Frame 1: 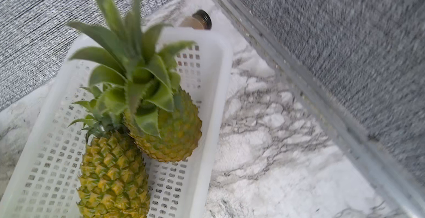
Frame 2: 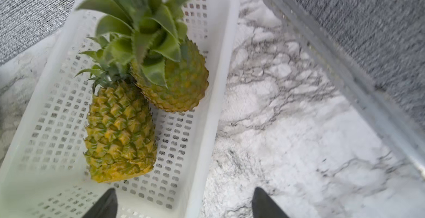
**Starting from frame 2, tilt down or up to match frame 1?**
up

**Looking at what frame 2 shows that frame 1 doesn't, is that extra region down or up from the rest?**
down

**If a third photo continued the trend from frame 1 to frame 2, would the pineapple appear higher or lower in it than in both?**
higher

